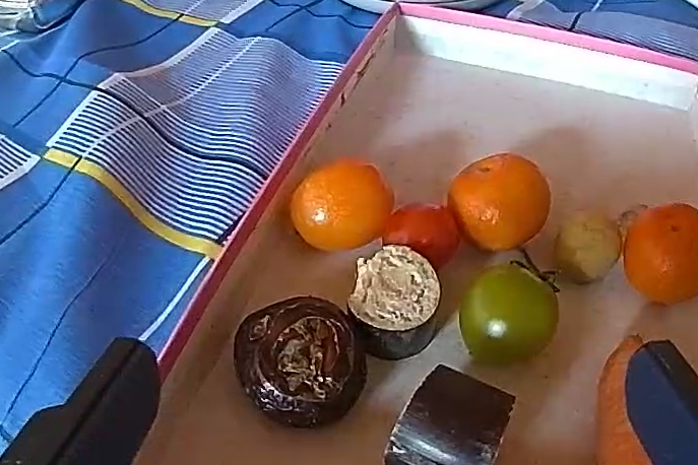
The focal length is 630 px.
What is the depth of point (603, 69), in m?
0.340
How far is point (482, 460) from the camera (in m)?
0.147
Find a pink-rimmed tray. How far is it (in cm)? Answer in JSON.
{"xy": [668, 145], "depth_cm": 30.8}
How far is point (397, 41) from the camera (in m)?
0.363
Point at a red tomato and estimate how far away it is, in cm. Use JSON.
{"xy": [426, 230], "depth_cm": 22.1}
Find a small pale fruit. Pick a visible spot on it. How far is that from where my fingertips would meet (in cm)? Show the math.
Where the fingertips would meet: pixel (389, 329), depth ≈ 13.1 cm
Small pale fruit: pixel (588, 245), depth ≈ 22.6 cm
Forward = object depth − fingertip depth = 22.6 − 13.1 = 9.5 cm
Right of the fingertips ≈ 7.5 cm
Down from the fingertips ≈ -0.5 cm
Straight-line distance = √(forward² + right² + down²) = √(9.5² + 7.5² + (-0.5)²) = 12.1 cm
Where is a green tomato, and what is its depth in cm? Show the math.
Pixel: (506, 316)
Edge pixels: (459, 325), (558, 301)
Span in pixels = √((558 − 459)² + (325 − 301)²) = 102 px
Actual span ≈ 3.4 cm
Distance from the camera = focal length × actual span / span in pixels = 630 × 3.4 / 102 = 21.0 cm
